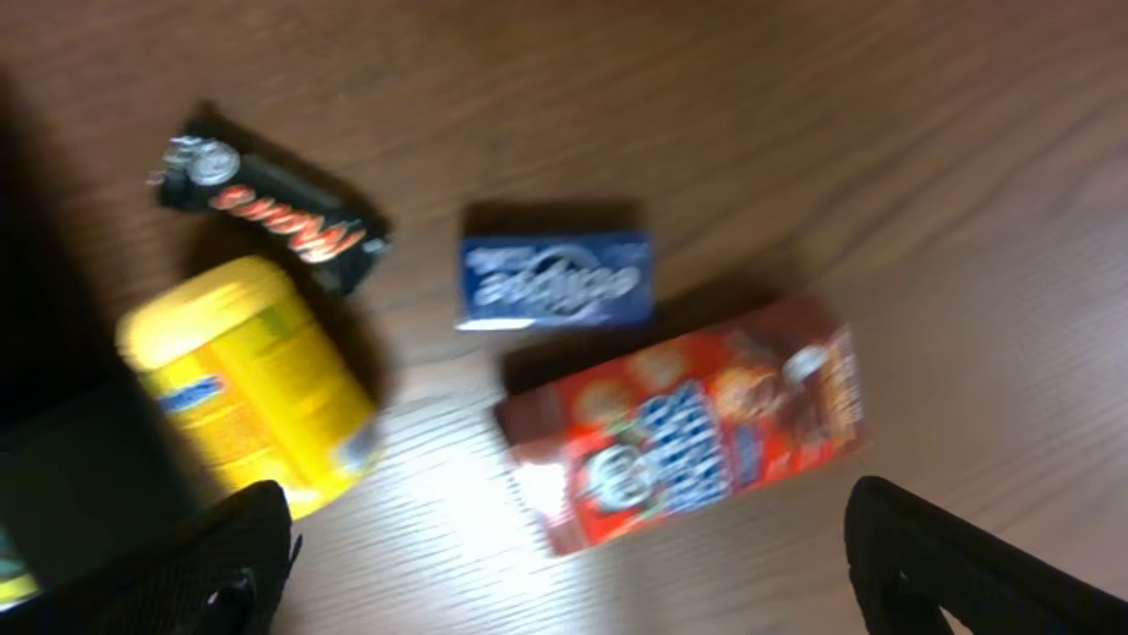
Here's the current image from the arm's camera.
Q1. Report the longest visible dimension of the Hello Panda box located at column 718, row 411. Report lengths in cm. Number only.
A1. 14.4

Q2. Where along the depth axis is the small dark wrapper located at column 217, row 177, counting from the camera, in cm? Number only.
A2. 21.3

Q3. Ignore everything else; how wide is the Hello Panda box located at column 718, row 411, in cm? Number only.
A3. 7.0

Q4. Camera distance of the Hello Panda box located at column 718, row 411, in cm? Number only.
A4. 22.8

